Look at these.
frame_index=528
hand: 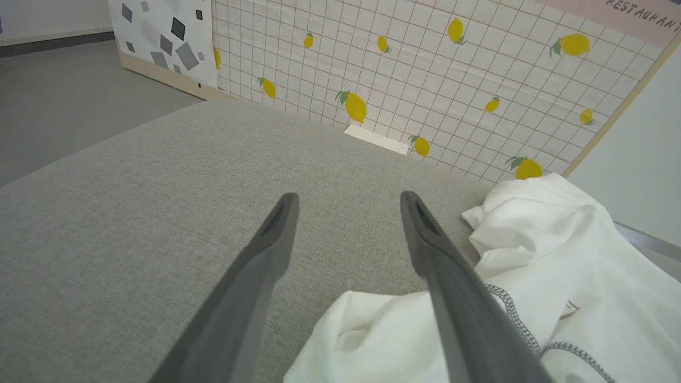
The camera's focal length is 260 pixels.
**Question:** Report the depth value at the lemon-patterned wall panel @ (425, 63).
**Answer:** Close to 73.3 centimeters.

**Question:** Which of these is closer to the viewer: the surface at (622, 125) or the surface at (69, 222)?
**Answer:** The closer one is the surface at (69, 222).

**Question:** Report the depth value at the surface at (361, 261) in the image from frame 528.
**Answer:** Somewhere near 21.0 centimeters.

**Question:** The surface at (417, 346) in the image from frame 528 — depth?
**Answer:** I'd estimate 14.1 centimeters.

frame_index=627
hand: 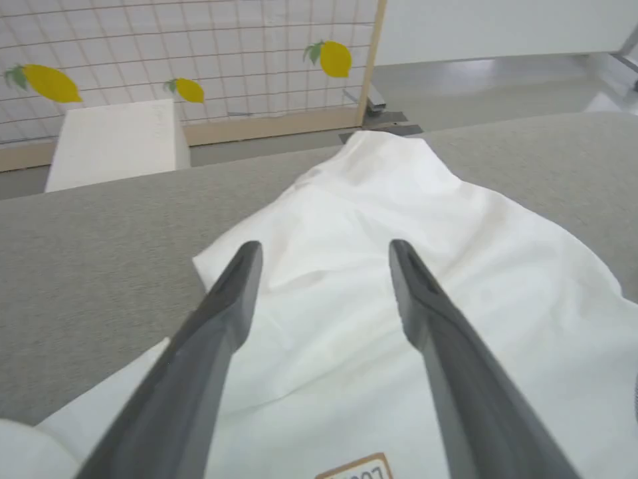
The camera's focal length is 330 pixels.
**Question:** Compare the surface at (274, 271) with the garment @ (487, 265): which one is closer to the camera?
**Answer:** The nearer one is the surface at (274, 271).

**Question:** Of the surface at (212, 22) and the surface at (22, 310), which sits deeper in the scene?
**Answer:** It would be the surface at (212, 22).

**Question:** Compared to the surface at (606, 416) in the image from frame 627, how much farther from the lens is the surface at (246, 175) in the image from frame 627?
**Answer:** The gap is 9.5 centimeters.

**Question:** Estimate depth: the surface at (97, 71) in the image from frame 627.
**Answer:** Roughly 60.4 centimeters from the viewpoint.

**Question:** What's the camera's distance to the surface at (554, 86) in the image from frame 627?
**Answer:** I'd say 115.4 centimeters.

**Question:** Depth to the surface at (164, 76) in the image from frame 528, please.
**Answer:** I'd say 109.9 centimeters.

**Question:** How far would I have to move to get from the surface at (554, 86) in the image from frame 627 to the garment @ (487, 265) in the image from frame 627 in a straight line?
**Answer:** Straight line: 130.3 centimeters.

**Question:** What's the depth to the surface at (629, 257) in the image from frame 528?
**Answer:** 22.6 centimeters, roughly.

